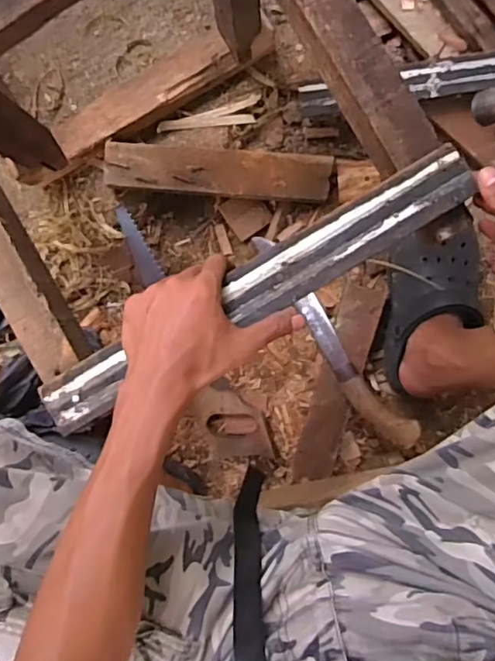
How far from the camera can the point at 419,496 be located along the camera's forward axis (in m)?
0.50

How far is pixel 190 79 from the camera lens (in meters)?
0.80

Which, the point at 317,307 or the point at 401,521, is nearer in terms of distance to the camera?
the point at 401,521

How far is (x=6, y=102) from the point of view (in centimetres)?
66.2

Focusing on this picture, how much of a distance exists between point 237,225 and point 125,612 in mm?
588

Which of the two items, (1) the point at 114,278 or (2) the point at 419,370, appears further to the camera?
(1) the point at 114,278

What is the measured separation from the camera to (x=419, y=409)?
855 millimetres

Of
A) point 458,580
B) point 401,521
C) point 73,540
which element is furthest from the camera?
point 401,521

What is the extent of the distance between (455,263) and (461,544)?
1.278ft

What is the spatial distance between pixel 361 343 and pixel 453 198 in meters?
0.35

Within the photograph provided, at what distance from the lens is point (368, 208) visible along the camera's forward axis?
1.578ft

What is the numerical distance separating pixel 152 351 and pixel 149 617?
0.22 meters

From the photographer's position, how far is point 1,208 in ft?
1.75

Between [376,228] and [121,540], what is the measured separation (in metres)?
0.31

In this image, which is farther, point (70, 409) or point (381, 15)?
point (381, 15)

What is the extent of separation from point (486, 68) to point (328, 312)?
37.6 cm

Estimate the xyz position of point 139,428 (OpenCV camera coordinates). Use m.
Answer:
(-0.080, 0.073, 0.427)

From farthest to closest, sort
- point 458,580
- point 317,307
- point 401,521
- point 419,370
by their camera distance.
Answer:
point 317,307
point 419,370
point 401,521
point 458,580

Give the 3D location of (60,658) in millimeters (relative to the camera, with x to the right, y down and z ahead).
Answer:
(-120, 210, 372)

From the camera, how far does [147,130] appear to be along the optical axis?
32.77 inches

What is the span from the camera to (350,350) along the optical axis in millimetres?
808

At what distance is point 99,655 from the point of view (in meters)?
0.38

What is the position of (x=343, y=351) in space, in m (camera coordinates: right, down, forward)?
(0.134, 0.028, 0.802)
